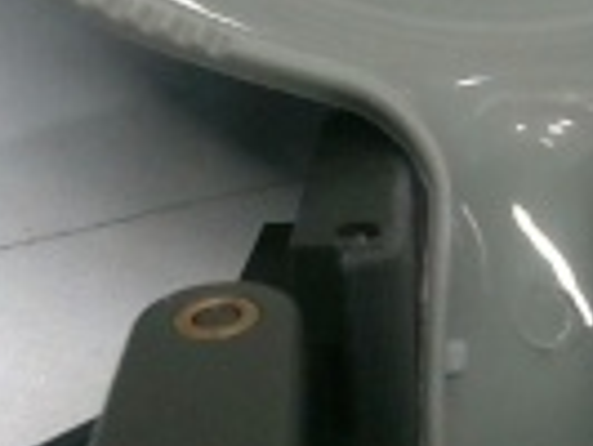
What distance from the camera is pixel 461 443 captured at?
8.3cm

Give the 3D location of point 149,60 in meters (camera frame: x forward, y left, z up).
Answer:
(0.123, 0.017, 0.019)

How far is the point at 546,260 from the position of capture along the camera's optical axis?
3.51 inches

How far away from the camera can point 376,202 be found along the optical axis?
0.08m

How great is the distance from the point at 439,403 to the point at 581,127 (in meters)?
0.03

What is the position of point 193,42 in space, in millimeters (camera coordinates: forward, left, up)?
(93, 9, 16)

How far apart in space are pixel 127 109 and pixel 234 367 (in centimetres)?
5.7

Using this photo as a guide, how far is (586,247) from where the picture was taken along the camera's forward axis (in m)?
0.09

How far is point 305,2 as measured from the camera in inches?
4.52

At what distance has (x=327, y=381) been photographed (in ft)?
0.27

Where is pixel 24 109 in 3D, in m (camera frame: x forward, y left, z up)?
(0.121, 0.030, 0.013)

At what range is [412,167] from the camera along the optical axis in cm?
9.2

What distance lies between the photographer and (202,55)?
9.3cm

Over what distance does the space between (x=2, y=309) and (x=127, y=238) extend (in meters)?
0.01

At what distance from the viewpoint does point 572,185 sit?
92 mm
